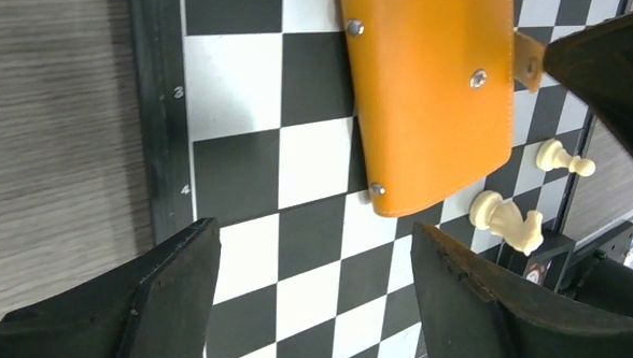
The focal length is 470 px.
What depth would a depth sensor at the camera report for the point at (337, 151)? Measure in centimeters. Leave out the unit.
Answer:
20.0
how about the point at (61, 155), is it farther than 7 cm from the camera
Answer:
yes
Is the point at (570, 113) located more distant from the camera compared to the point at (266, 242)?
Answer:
yes
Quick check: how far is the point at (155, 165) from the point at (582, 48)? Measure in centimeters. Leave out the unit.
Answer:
16.0
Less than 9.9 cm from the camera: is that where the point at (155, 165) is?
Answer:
no
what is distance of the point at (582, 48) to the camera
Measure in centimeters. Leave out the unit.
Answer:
17.0
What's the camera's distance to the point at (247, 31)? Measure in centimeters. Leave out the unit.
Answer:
15.7
